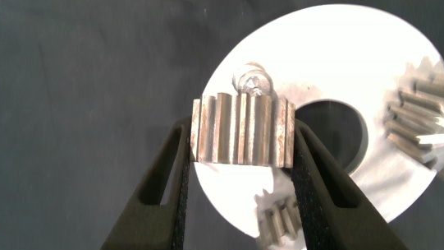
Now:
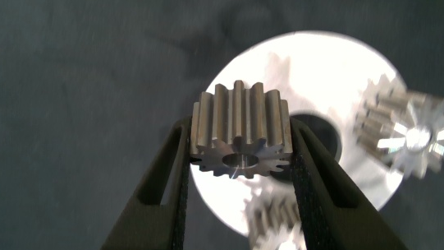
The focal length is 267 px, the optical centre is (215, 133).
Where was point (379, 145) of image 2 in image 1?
[421, 141]
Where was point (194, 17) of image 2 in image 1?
out of view
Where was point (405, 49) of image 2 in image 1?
out of view
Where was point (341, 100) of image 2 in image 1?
[372, 86]
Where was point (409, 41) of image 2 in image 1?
out of view
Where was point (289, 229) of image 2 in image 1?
hidden
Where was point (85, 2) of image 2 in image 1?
out of view
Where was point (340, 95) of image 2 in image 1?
[371, 81]
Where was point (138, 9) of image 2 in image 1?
out of view
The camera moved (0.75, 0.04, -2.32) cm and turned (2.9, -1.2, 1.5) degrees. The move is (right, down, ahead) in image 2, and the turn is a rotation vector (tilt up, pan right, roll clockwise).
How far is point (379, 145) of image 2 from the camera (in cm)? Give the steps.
In image 1: (421, 141)
Lens distortion: small
Corrected for the turn = (421, 141) rotated by (-2.9, 1.2, -1.5) degrees = (431, 149)
Disparity in x = 431 − 379 = 52 px
Pixels from centre = 431 − 215 = 216 px
Depth = (focal length × move right − pixels from centre × move ahead) ÷ disparity = (267 × 0.75 − 216 × (-2.32)) ÷ 52 = (200.25 − (-501.12)) ÷ 52 = 701.37 ÷ 52 = 13.5 cm
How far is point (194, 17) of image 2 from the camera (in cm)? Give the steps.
In image 1: out of view, so can't triangulate
Depth ≈ 15.0 cm
